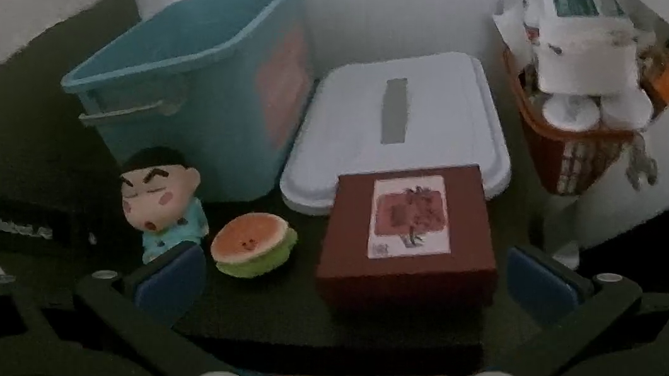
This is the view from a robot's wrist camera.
**Which way, left or right, should the doll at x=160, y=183 be dragged across the image to reach the brown box at x=454, y=271?
a: left b: right**
b

**quick one: does the blue bin at x=212, y=78 move right or left to get to the brown box at x=454, y=271?
a: right b: left**
a

**To be at the white lid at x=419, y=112, must the brown box at x=454, y=271 go farther from the camera or closer to it?
a: closer b: farther**
b

**To drag the brown box at x=454, y=271 across to the blue bin at x=212, y=78, does it go up or down in the image?
a: up b: down**
a

**Moving the blue bin at x=212, y=78 horizontally to reach the white lid: right or left?
a: right b: left**
a

**Is the brown box at x=454, y=271 wider than what fits between fingers that open to 50 mm?
a: No b: Yes**
b

**Image question: is the doll up or down from the brown box at x=454, y=271?
a: up b: down**
a

